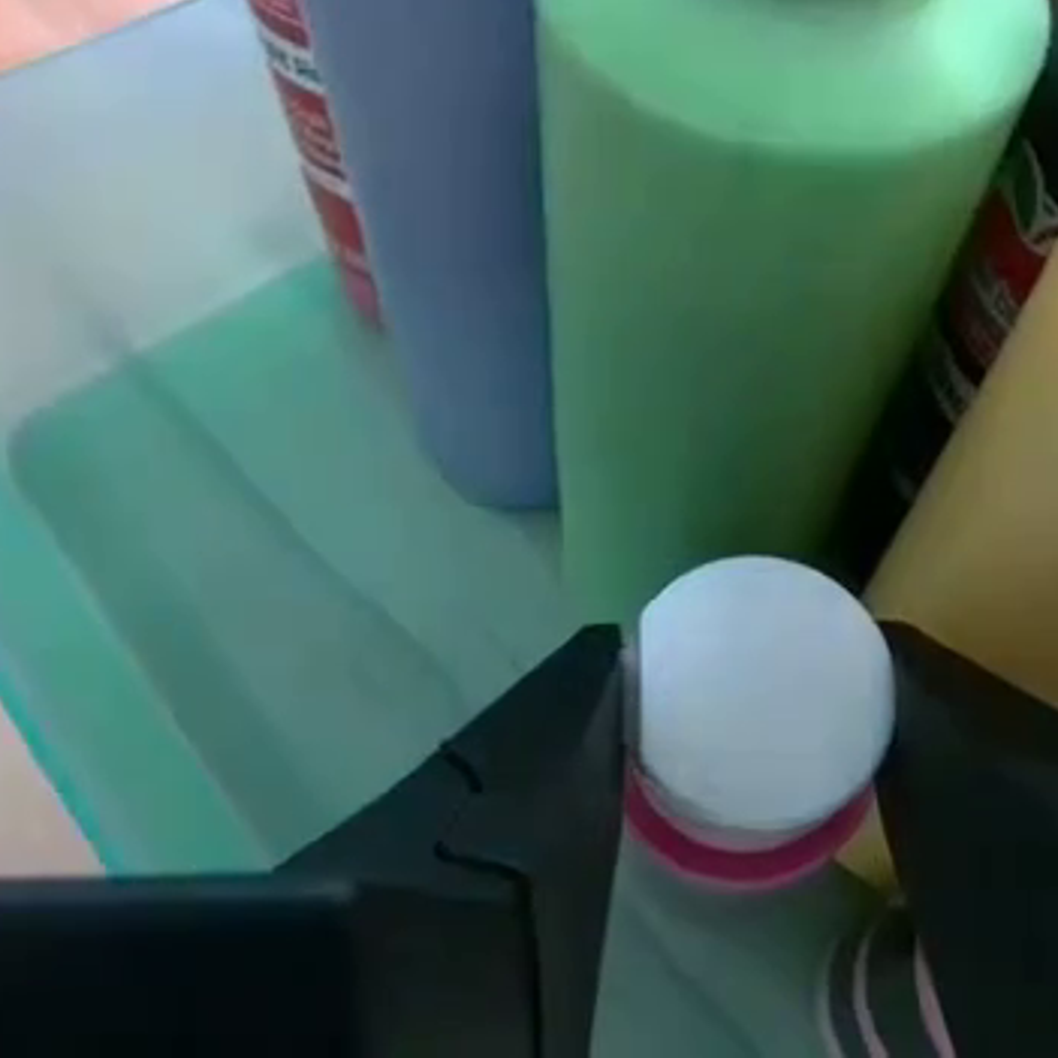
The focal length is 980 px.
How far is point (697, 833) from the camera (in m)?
0.09
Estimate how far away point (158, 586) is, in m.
0.19
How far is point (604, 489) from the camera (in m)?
0.14
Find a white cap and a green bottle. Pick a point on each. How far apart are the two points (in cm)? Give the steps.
White cap: at (761, 646), depth ~ 9.3 cm
Green bottle: at (776, 107), depth ~ 7.5 cm
Offset in the image plane ~ 4.4 cm
Depth offset = 9.3 - 7.5 = 1.8 cm
Straight-line distance = sqrt(offset in the image plane**2 + depth offset**2) = sqrt(4.4**2 + 1.8**2) = 4.8 cm
